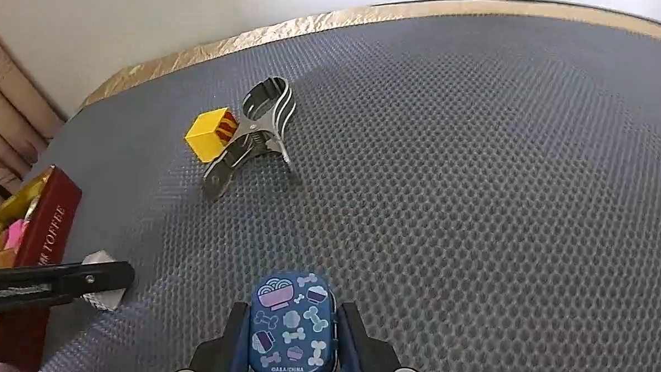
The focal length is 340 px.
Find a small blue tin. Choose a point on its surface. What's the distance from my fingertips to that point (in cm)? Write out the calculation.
Where the fingertips would meet: pixel (295, 323), depth ≈ 12.9 cm
Small blue tin: pixel (294, 332), depth ≈ 11.1 cm
Ahead = object depth - fingertip depth = 11.1 - 12.9 = -1.8 cm
Right of the fingertips ≈ -0.1 cm
Down from the fingertips ≈ -0.2 cm
Total distance = sqrt(ahead^2 + right^2 + down^2) = sqrt((-1.8)^2 + (-0.1)^2 + (-0.2)^2) = 1.8 cm
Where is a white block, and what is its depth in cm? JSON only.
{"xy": [104, 300], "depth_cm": 22.4}
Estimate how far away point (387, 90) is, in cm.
26.5
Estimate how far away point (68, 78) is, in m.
0.673
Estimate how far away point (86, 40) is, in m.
0.554
